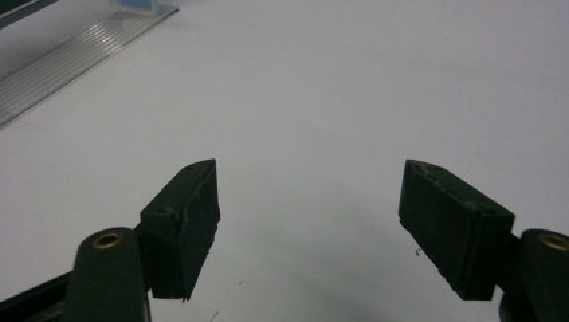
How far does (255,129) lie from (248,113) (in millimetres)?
20

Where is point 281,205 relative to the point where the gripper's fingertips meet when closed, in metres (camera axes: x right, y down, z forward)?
(-0.011, 0.021, 0.063)

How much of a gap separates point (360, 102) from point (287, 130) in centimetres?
6.0

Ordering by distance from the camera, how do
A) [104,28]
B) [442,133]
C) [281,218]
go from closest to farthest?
[281,218], [442,133], [104,28]

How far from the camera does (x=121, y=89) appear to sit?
28.1cm

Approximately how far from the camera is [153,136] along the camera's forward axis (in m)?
0.231

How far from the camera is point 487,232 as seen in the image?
67 mm

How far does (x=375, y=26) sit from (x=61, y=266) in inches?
12.51

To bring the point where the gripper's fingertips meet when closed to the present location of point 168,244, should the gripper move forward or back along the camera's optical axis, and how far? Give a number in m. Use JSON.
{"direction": "back", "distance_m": 0.047}

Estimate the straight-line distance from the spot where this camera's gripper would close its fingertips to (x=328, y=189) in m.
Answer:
0.069

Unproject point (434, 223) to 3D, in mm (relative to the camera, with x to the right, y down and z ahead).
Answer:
(43, 18, 84)

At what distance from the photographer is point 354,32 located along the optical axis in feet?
0.935

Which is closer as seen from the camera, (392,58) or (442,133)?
(442,133)

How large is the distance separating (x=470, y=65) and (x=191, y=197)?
0.248 metres

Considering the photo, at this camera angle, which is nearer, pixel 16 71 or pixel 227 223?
pixel 227 223

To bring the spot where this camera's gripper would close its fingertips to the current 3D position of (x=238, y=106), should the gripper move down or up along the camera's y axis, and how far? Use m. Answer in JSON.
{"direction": "up", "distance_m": 0.051}

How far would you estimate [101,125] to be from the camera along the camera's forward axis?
250 millimetres

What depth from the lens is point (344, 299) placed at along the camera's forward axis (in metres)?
0.138

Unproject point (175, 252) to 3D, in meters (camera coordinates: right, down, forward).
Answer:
(-0.025, 0.021, 0.066)

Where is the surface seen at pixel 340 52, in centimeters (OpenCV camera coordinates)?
(5.1, -9.9, 26.7)

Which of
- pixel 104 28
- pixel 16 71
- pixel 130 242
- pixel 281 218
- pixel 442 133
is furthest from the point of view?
pixel 104 28

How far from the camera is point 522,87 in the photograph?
0.679 ft

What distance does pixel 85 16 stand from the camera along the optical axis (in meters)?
0.410

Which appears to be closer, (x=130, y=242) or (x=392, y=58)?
(x=130, y=242)

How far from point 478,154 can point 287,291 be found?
0.140 metres

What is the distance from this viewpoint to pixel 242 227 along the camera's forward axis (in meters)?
0.170

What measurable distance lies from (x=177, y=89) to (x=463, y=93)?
0.236 m
